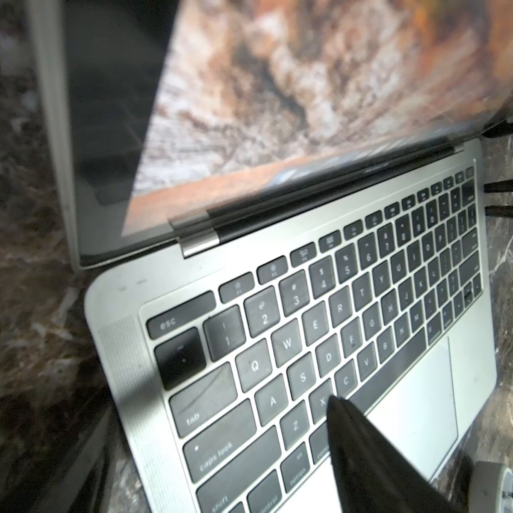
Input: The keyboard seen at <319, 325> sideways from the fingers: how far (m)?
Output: Right by 0.047 metres.
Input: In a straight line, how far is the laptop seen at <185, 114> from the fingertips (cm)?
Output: 8.5 centimetres.
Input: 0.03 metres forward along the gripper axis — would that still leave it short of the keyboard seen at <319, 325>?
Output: Yes.
